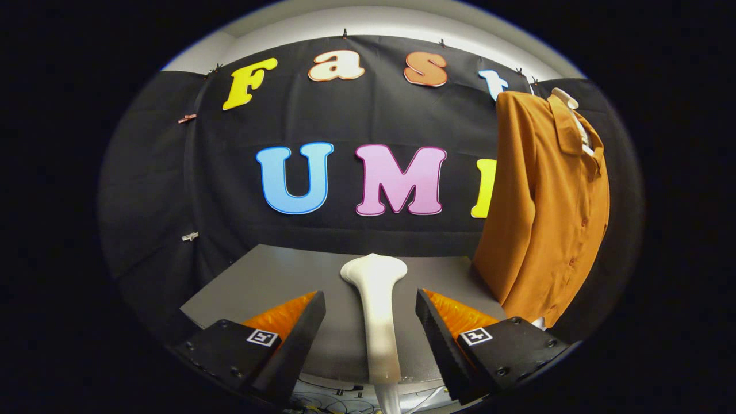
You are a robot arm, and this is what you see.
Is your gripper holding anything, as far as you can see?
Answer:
No clear grip; a white, wide-headed object is between the jaws
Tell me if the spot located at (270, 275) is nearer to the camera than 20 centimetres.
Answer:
No
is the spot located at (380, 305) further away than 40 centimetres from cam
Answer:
No
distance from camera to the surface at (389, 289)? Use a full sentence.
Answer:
The distance from the camera to the surface at (389, 289) is 25.9 centimetres.
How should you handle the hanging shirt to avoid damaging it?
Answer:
Gently, without tugging the fabric
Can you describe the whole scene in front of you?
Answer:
A dark grey table stands in front of a black cloth backdrop decorated with large colourful letters. An orange-brown shirt hangs on the right, and a white object with a wide head and a long handle is in the centre foreground. Two gripper jaws with orange parts and black-and-white markers reach in from the bottom.
